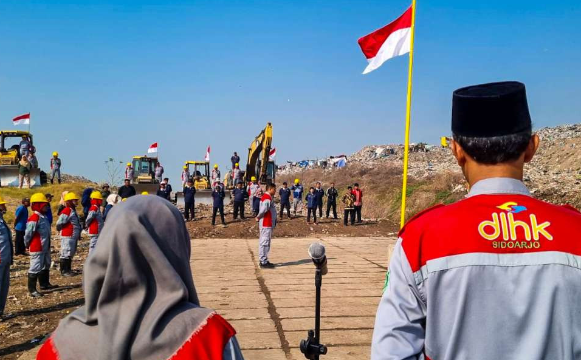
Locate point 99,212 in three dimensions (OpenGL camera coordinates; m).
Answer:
(-3.98, -0.67, -10.92)

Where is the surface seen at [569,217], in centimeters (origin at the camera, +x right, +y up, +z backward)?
(88, -12, -163)

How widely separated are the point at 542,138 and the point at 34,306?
3376cm

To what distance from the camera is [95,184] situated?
32.5 meters

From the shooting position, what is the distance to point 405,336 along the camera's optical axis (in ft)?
5.34

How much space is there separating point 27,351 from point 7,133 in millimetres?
24081

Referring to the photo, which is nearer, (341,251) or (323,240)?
(341,251)

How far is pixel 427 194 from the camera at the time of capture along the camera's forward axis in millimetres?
21321

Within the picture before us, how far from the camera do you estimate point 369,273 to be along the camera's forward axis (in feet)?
33.7

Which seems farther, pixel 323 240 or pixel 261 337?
pixel 323 240

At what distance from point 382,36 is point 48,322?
22.1 feet

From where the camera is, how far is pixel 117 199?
401 inches

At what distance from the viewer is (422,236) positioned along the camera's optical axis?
5.41 ft

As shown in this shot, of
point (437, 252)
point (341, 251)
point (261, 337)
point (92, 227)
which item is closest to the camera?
point (437, 252)

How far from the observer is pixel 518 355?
1564mm

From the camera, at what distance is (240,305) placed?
7508 mm

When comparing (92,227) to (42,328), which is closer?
(42,328)

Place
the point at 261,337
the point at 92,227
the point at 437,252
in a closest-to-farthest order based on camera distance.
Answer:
1. the point at 437,252
2. the point at 261,337
3. the point at 92,227

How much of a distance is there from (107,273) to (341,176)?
35478 millimetres

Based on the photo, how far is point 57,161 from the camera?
1092 inches

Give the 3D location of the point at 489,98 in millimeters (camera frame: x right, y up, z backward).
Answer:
(673, 277, -1747)

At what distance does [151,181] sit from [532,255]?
26.8 m

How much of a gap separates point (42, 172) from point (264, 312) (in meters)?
21.6
